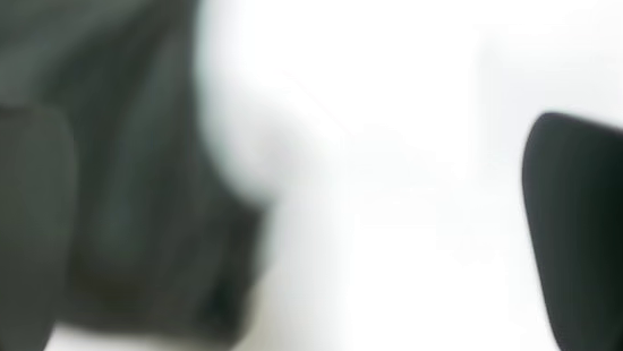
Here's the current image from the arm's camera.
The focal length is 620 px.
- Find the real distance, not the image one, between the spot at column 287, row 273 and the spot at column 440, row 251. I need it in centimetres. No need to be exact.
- Somewhere around 5 cm.
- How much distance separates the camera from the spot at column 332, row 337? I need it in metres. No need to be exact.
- Roughly 0.20 m from the viewpoint.
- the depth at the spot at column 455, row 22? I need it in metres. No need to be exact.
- The spot at column 455, row 22 sits about 0.22 m away.
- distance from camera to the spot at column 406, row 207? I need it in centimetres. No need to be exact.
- That's 21 cm.
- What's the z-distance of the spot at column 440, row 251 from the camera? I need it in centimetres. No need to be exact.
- Its depth is about 21 cm.
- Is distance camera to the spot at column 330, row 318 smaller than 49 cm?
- yes
